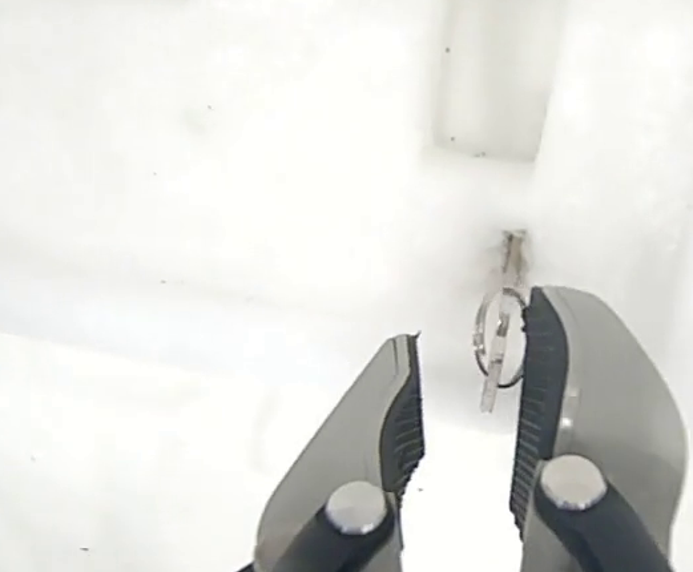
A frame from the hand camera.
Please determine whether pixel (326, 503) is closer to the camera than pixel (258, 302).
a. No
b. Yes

b

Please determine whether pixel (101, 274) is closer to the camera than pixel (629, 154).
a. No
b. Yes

a

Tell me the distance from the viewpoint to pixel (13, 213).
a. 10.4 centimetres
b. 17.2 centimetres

b

